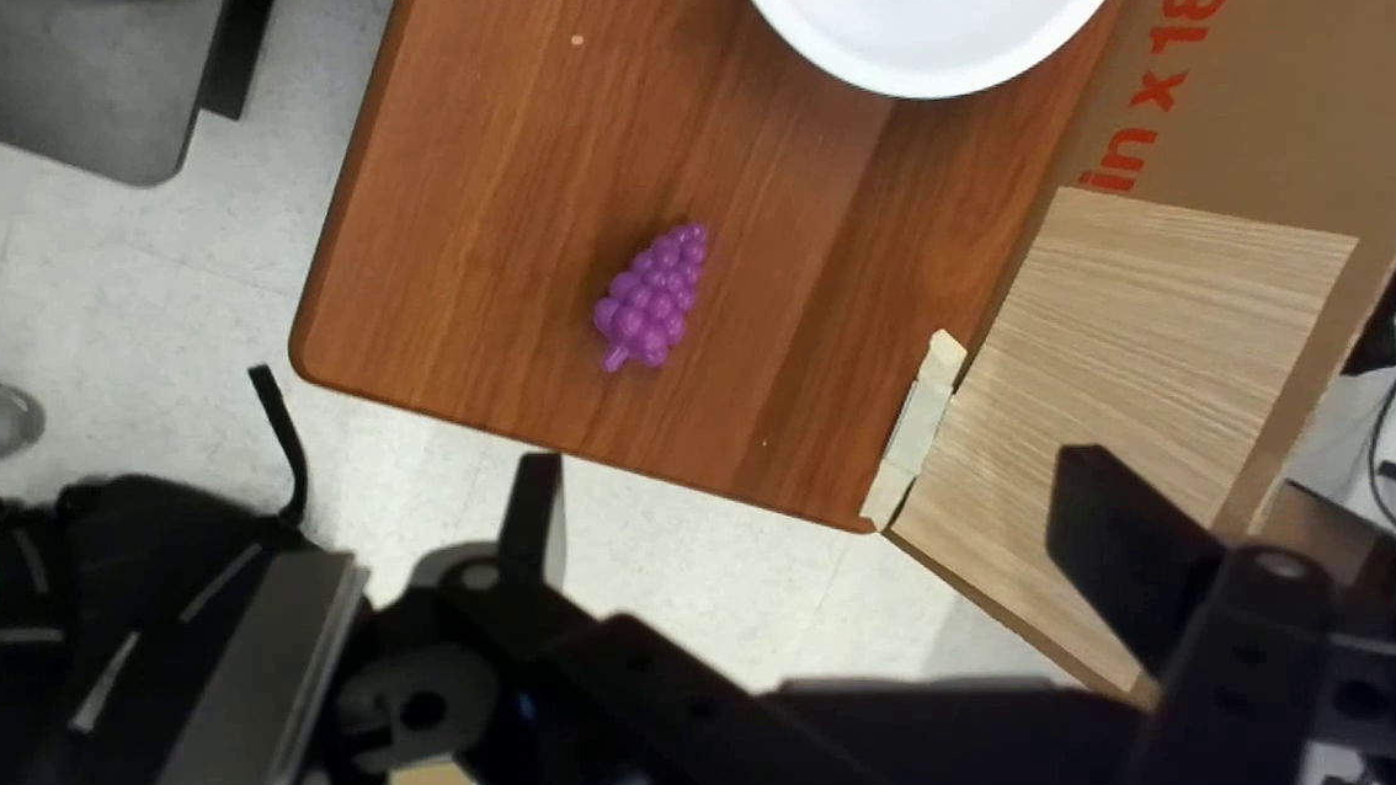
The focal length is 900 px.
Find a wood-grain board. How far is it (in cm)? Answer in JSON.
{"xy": [1160, 318], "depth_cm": 44.6}
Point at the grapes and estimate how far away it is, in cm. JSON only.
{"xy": [653, 298], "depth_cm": 42.1}
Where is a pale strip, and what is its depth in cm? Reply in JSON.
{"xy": [914, 434], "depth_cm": 52.0}
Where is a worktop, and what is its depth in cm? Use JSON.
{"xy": [459, 218], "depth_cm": 41.9}
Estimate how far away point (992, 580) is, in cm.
48.4
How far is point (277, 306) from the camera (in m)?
1.100
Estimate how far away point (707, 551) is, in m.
1.358
